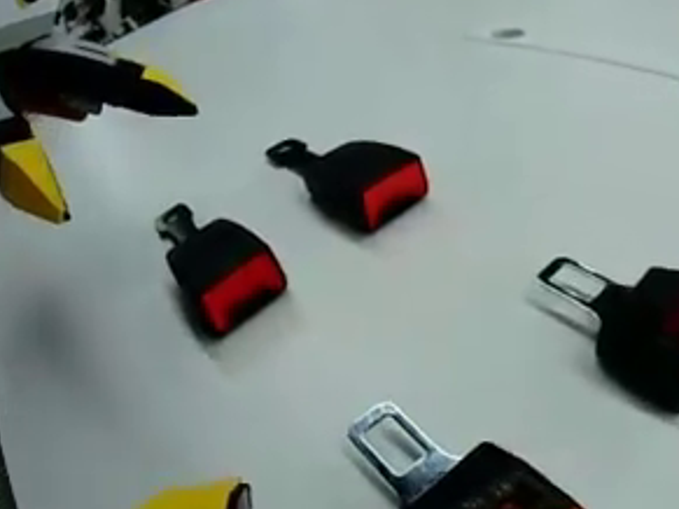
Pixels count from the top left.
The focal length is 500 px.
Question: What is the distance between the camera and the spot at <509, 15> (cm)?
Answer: approximately 59.9 centimeters

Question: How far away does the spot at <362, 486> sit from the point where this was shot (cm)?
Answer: approximately 17.1 centimeters

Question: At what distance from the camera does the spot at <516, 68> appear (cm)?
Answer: approximately 44.3 centimeters

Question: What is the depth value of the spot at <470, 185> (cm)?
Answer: approximately 30.2 centimeters

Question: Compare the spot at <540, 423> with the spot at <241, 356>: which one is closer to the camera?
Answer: the spot at <540, 423>

